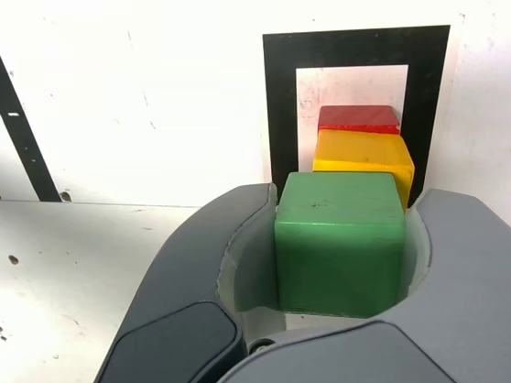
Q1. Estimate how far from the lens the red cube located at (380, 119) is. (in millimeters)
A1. 180

